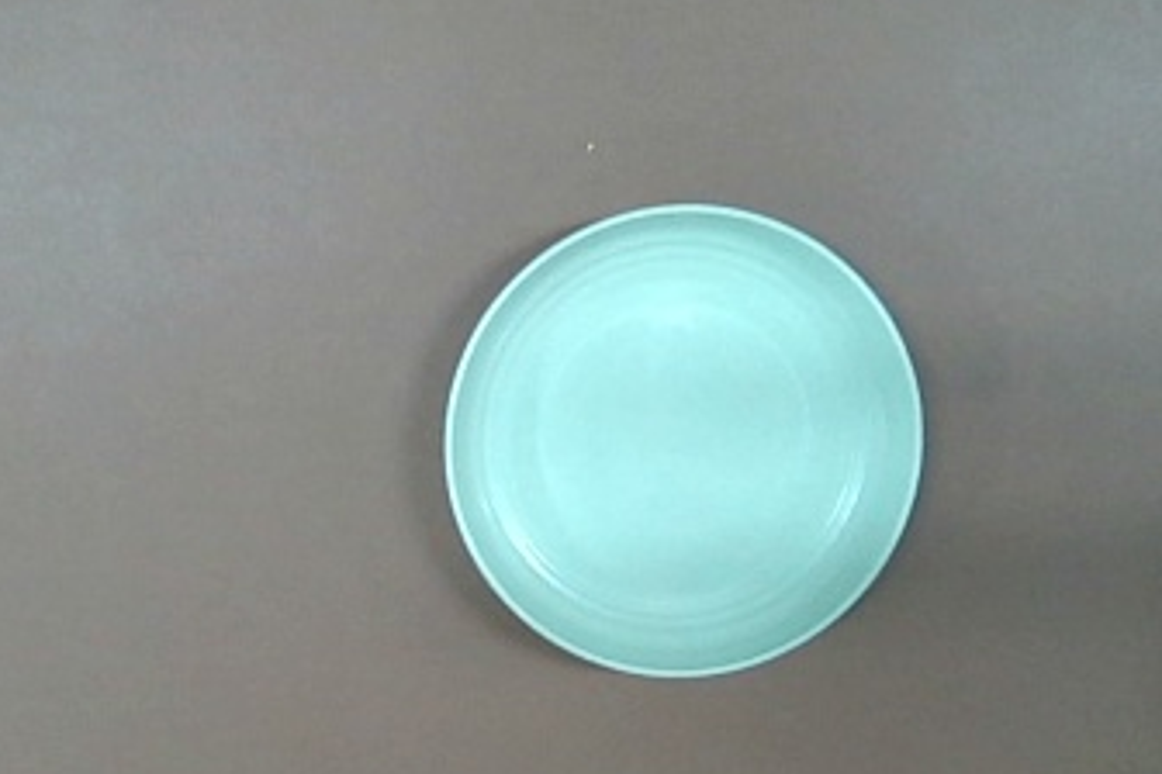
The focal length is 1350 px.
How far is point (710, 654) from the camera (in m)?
0.534
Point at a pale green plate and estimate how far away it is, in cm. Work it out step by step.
Pixel: (686, 402)
Edge pixels: (447, 440), (921, 440)
Apparent size = 921 - 447 = 474 px
Actual size ≈ 18.4 cm
Depth = focal length × actual size / apparent size = 1350 × 18.4 / 474 = 52.4 cm
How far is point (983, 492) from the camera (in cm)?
53.8
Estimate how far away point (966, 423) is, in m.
0.535
